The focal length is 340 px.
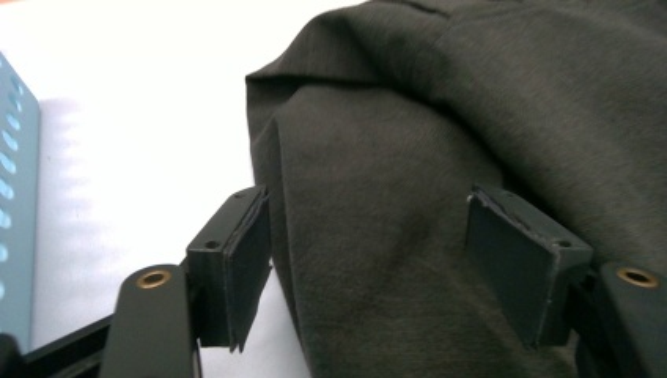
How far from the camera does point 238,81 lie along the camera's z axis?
0.218 meters

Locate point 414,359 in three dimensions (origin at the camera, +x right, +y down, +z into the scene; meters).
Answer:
(0.021, 0.046, 0.091)

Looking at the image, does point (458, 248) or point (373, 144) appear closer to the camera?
point (458, 248)

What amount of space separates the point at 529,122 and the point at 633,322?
76 millimetres

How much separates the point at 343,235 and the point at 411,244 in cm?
2.2

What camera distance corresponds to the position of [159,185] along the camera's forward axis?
166mm

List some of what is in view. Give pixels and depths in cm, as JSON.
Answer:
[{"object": "cloth", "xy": [441, 118], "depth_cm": 14.5}]

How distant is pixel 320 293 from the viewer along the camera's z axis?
96 millimetres

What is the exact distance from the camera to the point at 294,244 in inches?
4.19

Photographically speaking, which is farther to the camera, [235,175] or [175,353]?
[235,175]

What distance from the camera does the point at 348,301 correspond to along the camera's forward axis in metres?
0.097

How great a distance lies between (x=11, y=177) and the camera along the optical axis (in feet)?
0.456

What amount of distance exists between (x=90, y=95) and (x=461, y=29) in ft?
0.698

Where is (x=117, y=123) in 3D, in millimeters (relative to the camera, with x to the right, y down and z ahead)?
(-123, -37, 192)

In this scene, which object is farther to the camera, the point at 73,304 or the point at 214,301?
the point at 73,304

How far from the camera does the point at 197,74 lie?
0.221 m

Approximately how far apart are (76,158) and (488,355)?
0.203m

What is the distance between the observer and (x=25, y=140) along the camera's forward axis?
161 millimetres
